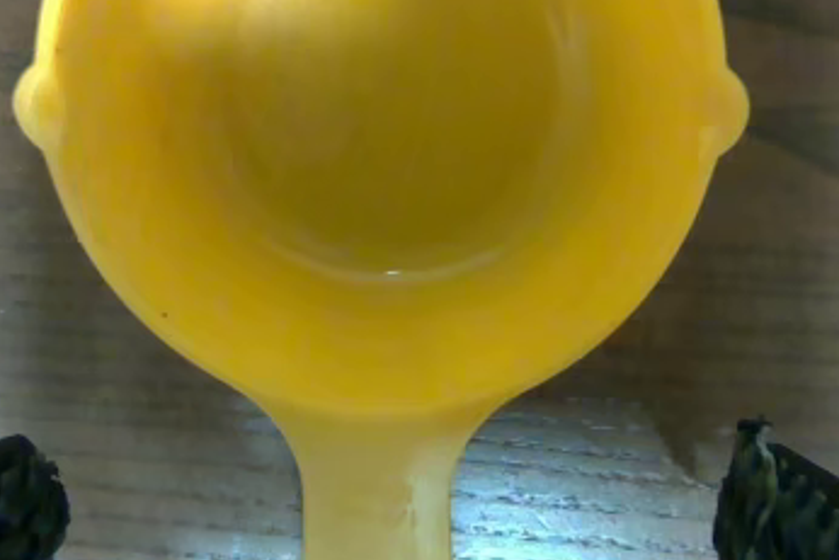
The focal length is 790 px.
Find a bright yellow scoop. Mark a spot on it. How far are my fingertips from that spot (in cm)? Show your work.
Where the fingertips would meet: pixel (387, 493), depth ≈ 9.5 cm
Bright yellow scoop: pixel (377, 93), depth ≈ 10.2 cm
Forward = object depth - fingertip depth = 10.2 - 9.5 = 0.7 cm
Right of the fingertips ≈ -0.1 cm
Down from the fingertips ≈ -4.9 cm
Total distance = √(forward² + right² + down²) = √(0.7² + (-0.1)² + (-4.9)²) = 5.0 cm
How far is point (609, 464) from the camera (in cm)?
10.9
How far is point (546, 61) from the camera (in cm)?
9.9
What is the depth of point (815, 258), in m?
0.10
